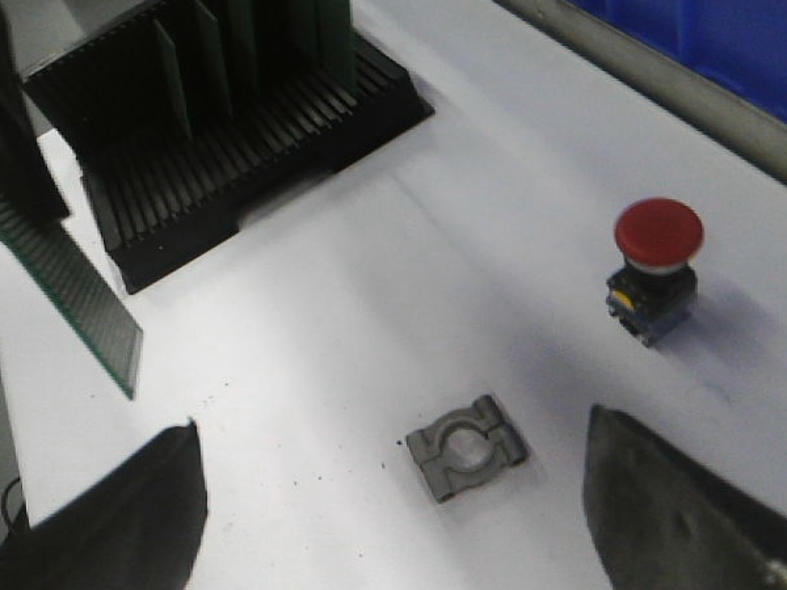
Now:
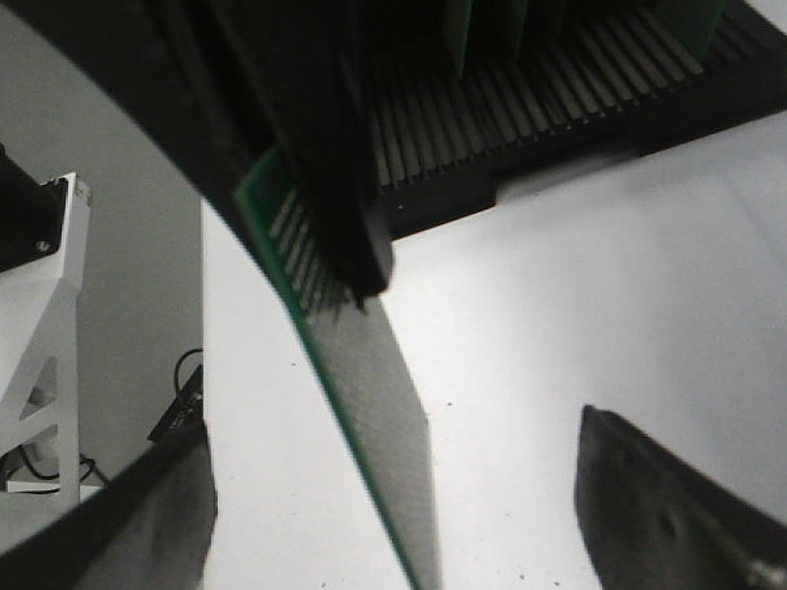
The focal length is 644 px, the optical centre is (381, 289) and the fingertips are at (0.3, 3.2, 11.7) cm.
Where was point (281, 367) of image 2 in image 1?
[81, 400]
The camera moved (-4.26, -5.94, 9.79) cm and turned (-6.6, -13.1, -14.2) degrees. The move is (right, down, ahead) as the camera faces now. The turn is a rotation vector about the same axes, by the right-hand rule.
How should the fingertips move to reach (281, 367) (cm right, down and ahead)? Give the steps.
Same point in image 1: (81, 400)
Lens distortion: small
Corrected for the turn = (81, 400) rotated by (6.6, 13.1, 14.2) degrees = (238, 267)
Disparity in y = 267 - 367 = -100 px
Pixels from centre = 267 - 289 = -22 px
Depth = (focal length * move down - pixels from centre * move ahead) / disparity = (644 * (-5.94) - (-22) * 9.79) / (-100) = (-3825.36 - (-215.38)) / (-100) = -3609.98 / (-100) = 36.1 cm
Right of the camera = (x - centre x) * depth / focal length = (281 - 381) * 36.1 / 644 = -5.6 cm
Down from the camera = (y - centre y) * depth / focal length = (367 - 289) * 36.1 / 644 = 4.4 cm
Offset = (right, down, depth) - fingertips = (-5.6, 4.4, 36.1) - (0.3, 3.2, 11.7) = (-5.9, 1.2, 24.4) cm
If I closed now, would that point be between the fingertips? no
